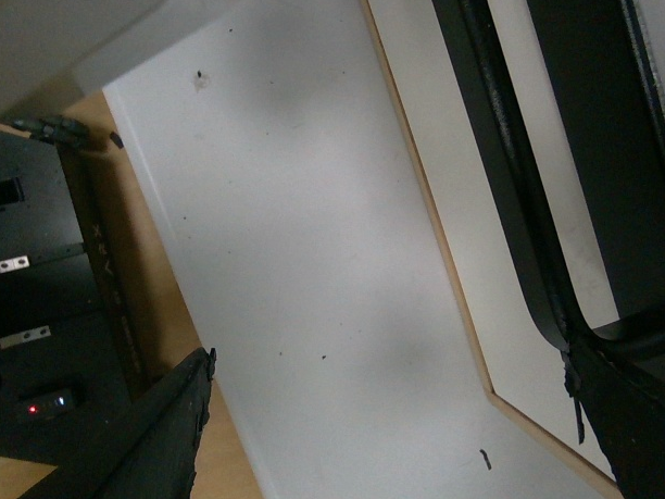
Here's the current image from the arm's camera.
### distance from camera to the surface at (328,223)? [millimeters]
The surface at (328,223) sits about 264 millimeters away.

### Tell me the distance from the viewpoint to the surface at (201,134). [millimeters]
Looks like 253 millimeters.

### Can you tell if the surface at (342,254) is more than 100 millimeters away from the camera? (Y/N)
Y

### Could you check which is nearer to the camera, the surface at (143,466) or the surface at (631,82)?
The surface at (143,466) is in front.

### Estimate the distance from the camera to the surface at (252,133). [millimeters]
That's 257 millimeters.

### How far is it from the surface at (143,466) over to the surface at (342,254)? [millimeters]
200 millimeters

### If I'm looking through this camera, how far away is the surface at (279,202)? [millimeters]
Its depth is about 260 millimeters.

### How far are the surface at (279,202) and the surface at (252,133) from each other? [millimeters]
Best guess: 44 millimeters.

